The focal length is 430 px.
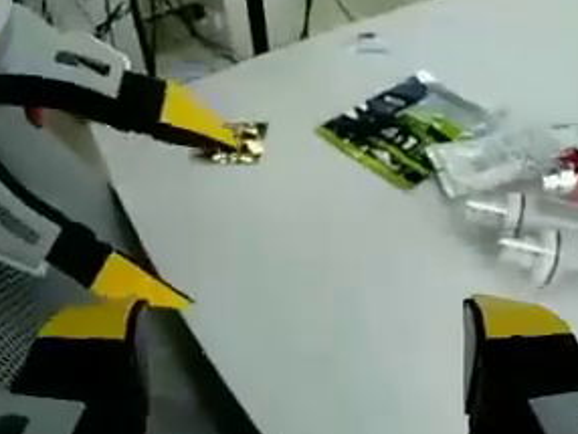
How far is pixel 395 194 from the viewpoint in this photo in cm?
32.9

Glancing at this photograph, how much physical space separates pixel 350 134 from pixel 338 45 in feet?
0.656

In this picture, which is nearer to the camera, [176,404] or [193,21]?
[176,404]

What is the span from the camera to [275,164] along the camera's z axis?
0.365 m

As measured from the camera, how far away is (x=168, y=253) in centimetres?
30.5

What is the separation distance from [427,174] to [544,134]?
0.140 metres

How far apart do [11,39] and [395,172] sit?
0.289 metres

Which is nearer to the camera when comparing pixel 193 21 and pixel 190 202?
pixel 190 202

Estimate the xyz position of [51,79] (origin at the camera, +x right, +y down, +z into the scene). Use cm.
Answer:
(-10.1, -5.3, 15.4)

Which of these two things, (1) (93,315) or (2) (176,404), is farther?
(2) (176,404)

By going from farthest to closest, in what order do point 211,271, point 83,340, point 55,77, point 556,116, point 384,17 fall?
point 384,17 → point 556,116 → point 211,271 → point 55,77 → point 83,340

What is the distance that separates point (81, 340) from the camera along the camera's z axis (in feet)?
0.290

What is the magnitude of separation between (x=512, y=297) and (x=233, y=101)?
332mm

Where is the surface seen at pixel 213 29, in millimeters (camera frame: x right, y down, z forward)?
(-401, -954, 2029)

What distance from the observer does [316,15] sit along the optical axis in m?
2.647

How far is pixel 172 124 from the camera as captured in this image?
0.183 m

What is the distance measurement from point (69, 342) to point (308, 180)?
27.6 centimetres

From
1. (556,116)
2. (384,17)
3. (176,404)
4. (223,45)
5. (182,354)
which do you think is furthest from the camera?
(223,45)

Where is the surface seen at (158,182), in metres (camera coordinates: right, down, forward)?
(-0.112, -0.027, 0.358)

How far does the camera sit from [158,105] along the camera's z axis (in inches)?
7.00

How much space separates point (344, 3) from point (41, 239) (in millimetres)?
3106

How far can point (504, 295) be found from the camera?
0.253 m

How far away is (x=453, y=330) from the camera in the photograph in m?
0.244
